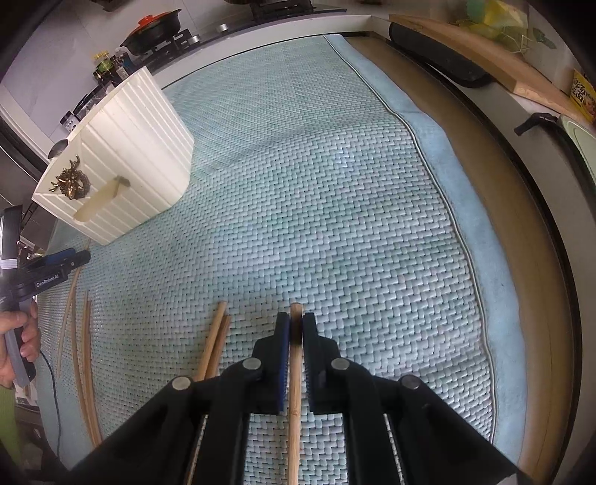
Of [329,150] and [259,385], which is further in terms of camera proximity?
[329,150]

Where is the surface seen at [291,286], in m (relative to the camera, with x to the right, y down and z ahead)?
(-0.002, 0.018, 0.149)

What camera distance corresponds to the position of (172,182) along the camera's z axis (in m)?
0.178

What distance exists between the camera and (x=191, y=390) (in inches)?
2.39

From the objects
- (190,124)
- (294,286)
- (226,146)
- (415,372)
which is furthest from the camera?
(190,124)

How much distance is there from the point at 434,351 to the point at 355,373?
0.080 m

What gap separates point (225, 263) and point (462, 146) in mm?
245

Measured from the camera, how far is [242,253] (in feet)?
0.545

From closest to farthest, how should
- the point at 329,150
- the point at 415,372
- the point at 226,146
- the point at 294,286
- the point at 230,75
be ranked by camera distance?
the point at 415,372 < the point at 294,286 < the point at 329,150 < the point at 226,146 < the point at 230,75

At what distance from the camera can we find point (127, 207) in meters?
0.178

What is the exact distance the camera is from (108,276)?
0.197 m

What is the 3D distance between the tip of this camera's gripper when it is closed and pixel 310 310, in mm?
15

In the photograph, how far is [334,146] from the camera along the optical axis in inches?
7.37

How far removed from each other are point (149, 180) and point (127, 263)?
0.094 meters

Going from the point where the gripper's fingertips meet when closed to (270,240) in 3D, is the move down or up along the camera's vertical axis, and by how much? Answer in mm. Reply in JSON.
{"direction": "up", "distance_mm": 49}

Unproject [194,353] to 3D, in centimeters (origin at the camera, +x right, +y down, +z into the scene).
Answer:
(-7.2, 6.9, 14.4)

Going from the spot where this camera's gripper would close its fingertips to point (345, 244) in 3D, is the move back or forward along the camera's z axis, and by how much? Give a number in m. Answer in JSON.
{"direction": "forward", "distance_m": 0.023}

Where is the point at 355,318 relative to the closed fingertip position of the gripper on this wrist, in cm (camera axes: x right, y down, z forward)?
(3.6, 0.0, 0.4)

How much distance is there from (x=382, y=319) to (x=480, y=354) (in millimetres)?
77

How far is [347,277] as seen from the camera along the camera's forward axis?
5.67 inches

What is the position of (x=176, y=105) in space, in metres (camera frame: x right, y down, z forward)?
(-0.233, -0.301, 0.330)

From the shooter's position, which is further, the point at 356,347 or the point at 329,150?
the point at 329,150

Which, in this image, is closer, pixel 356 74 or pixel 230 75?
pixel 356 74

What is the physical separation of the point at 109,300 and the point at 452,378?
0.309 meters

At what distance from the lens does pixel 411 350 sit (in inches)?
4.62

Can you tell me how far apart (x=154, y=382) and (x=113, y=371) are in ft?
0.215

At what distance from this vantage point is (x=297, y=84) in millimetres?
253
